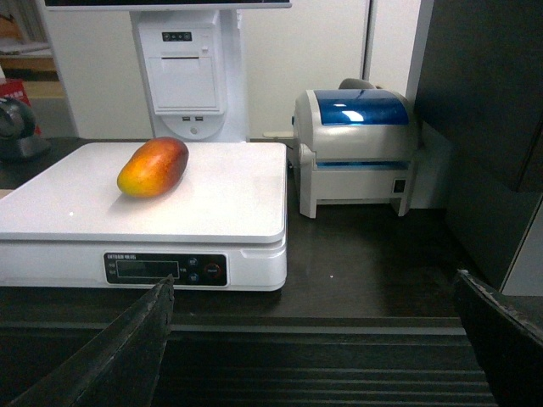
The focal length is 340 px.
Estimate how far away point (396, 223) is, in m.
0.531
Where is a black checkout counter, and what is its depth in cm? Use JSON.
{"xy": [366, 263], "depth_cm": 45.0}
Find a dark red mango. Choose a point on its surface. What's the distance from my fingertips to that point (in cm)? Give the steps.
Where the fingertips would meet: at (308, 288), depth ≈ 10.1 cm
Dark red mango: at (153, 166), depth ≈ 39.3 cm
Ahead = object depth - fingertip depth = 39.3 - 10.1 = 29.2 cm
Right of the fingertips ≈ -15.2 cm
Down from the fingertips ≈ -7.4 cm
Total distance = √(ahead² + right² + down²) = √(29.2² + (-15.2)² + (-7.4)²) = 33.7 cm
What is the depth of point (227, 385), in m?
0.419
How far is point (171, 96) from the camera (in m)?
0.589
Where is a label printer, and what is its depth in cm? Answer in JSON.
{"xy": [356, 148], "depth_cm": 48.4}
